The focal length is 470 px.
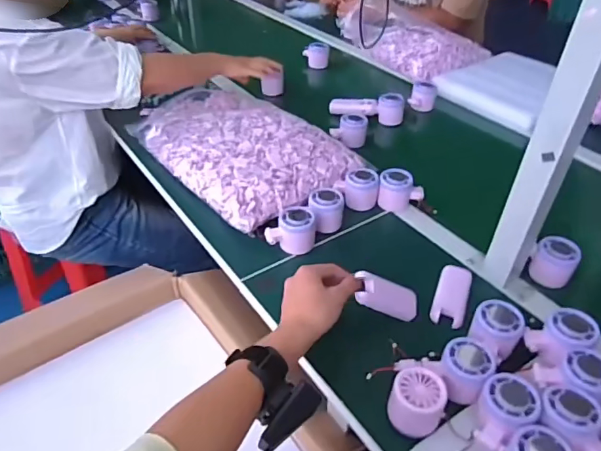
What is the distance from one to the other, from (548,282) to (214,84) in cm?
91.3

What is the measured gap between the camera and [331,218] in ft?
2.462

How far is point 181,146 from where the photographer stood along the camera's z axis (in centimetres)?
87.6

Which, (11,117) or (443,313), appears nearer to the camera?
(443,313)

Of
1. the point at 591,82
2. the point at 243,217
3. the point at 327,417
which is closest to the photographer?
the point at 591,82

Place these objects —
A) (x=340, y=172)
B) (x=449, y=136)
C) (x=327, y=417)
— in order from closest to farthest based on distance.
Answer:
1. (x=327, y=417)
2. (x=340, y=172)
3. (x=449, y=136)

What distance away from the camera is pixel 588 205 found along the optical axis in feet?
3.302

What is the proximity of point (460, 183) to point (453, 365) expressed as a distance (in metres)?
0.926

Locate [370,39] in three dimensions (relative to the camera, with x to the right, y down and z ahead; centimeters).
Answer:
(20.9, -55.8, 140.9)

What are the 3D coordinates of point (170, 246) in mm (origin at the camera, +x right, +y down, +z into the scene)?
(-328, 54, 1188)

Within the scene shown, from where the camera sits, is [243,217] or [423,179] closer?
[243,217]

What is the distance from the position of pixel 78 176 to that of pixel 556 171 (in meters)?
0.899

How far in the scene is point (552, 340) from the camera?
55.1 centimetres

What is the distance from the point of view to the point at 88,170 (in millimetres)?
1006

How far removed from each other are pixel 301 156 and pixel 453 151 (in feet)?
2.179

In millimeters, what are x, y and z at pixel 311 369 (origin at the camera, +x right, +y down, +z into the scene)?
(14, 172, 563)

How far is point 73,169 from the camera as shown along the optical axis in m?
1.001

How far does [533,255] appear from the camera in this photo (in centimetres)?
69.1

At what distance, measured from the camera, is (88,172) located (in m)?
1.007

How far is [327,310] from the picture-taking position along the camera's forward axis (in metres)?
0.523

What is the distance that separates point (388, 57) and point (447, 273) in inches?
32.28

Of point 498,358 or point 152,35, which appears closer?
point 498,358

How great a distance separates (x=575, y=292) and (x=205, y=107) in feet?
3.026
